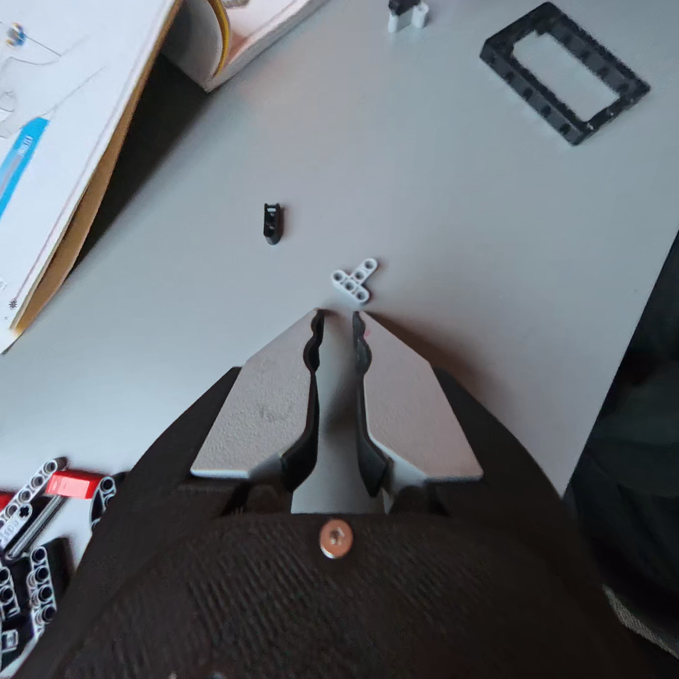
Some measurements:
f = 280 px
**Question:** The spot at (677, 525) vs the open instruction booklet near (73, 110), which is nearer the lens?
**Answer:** The open instruction booklet near (73, 110) is nearer.

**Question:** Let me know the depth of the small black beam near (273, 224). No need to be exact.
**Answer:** 158 millimetres.

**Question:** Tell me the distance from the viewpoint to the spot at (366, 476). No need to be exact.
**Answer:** Roughly 79 millimetres.

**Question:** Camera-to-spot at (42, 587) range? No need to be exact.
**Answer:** Somewhere near 125 millimetres.

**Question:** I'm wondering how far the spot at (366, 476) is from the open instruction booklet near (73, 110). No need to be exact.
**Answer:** Close to 227 millimetres.

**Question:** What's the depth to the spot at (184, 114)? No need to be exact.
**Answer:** Close to 180 millimetres.

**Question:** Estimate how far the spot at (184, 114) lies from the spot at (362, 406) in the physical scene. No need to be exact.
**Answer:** That's roughly 217 millimetres.

